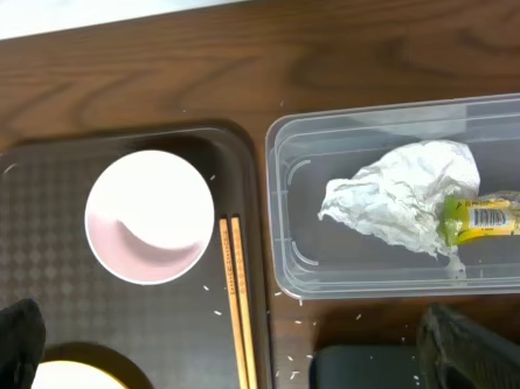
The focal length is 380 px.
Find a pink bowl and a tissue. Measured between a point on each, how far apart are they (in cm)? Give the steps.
Pink bowl: pixel (148, 216), depth ~ 38.0 cm
Tissue: pixel (399, 198), depth ~ 33.4 cm
Offset across the image ~ 23.1 cm
Depth offset = 38.0 - 33.4 = 4.6 cm
Total distance = sqrt(offset across the image**2 + depth offset**2) = sqrt(23.1**2 + 4.6**2) = 23.6 cm
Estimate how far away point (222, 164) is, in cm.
38.3
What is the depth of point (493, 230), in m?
0.308
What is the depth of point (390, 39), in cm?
37.9
